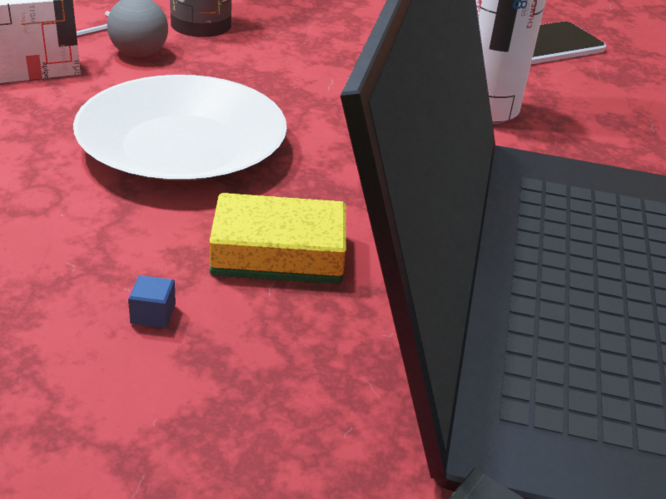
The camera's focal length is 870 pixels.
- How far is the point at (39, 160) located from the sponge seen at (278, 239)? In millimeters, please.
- About 229 mm
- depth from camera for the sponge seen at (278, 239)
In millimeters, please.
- About 571 mm
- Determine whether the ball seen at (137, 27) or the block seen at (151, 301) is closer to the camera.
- The block
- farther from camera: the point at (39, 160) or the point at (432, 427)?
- The point at (39, 160)
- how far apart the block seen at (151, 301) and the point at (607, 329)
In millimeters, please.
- About 285 mm
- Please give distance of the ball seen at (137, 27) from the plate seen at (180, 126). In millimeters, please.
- About 131 mm
